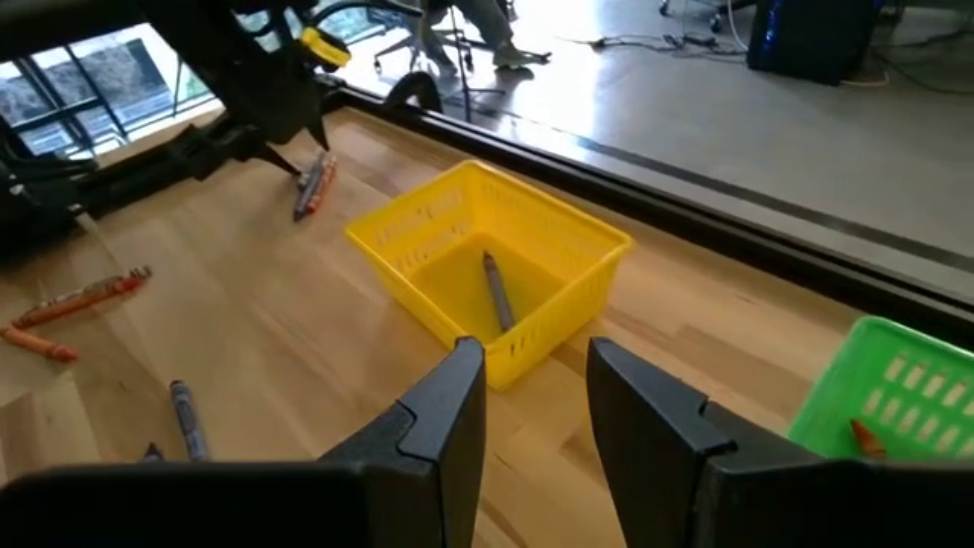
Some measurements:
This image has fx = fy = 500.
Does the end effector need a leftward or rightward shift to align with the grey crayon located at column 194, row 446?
left
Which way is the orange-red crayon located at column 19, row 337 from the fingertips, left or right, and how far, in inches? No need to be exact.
14 left
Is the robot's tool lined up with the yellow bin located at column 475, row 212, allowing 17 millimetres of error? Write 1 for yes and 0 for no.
0
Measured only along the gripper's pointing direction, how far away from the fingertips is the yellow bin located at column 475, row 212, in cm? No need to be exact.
27
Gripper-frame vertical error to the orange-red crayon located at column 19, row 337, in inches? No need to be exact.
5 down
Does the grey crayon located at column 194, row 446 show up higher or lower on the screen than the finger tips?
lower
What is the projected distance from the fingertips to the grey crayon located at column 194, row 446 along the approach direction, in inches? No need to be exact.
5
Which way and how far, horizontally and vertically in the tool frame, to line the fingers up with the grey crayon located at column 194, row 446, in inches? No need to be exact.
7 left, 5 down
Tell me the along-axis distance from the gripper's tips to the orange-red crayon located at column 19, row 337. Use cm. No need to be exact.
23
